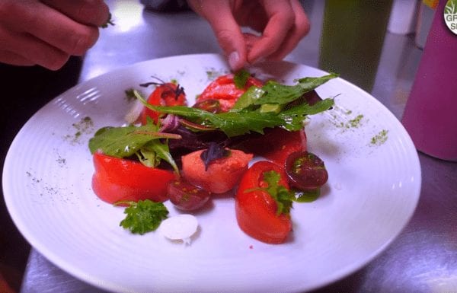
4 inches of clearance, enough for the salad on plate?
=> no
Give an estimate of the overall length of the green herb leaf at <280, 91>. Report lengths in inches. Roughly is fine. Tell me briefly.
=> It measures roughly 3 inches.
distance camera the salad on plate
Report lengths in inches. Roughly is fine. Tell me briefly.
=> Its depth is about 16 inches.
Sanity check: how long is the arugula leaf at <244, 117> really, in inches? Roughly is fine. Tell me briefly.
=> 5 inches or so.
